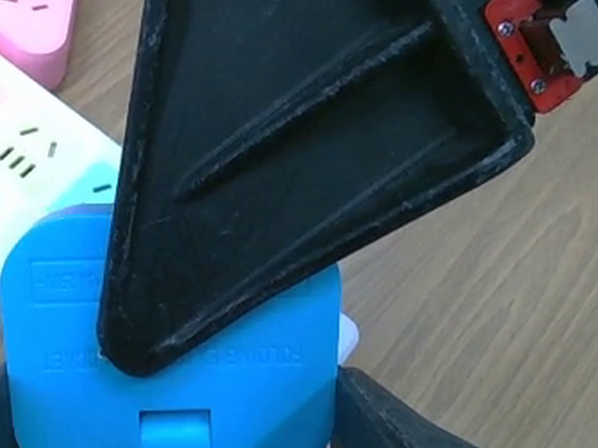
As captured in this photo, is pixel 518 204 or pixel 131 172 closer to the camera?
pixel 131 172

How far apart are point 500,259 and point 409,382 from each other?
79mm

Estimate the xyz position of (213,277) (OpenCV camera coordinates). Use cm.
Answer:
(-1.5, 0.9, 12.2)

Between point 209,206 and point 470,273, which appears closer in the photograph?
point 209,206

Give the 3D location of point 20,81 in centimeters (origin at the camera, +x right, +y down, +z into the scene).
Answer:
(-12.2, -6.3, 30.1)

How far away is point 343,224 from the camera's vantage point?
4.72 inches

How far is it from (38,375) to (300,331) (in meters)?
0.05

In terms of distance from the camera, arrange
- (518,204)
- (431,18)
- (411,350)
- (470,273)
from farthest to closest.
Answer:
(518,204), (470,273), (411,350), (431,18)

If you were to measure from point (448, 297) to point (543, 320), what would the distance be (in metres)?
0.04

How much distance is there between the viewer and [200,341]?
0.12 m

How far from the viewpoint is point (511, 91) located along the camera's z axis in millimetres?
113

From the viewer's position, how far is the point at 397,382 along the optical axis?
30.5cm

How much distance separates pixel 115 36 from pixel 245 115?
26.9 cm

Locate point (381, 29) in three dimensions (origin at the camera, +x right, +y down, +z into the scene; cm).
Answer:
(1.2, -3.0, 11.4)

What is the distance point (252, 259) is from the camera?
12.2cm

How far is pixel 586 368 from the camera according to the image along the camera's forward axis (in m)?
0.33

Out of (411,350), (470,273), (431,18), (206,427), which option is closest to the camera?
(431,18)

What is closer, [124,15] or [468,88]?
[468,88]

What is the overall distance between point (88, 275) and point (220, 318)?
0.087 ft

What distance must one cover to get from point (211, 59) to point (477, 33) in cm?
4.0

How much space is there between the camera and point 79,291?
12.6 centimetres

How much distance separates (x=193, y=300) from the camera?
12.3cm

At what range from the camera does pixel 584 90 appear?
0.40 metres
